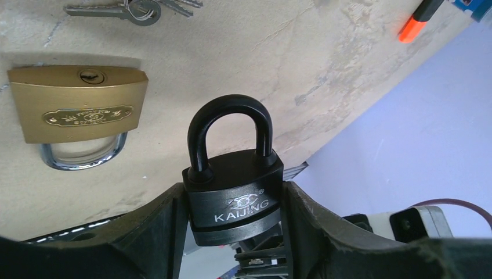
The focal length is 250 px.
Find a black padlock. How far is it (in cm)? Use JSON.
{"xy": [232, 181], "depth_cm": 12.2}
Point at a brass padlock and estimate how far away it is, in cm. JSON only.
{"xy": [79, 102], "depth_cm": 14.2}
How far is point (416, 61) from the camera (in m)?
0.511
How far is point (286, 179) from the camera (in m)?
0.782
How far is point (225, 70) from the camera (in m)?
0.214
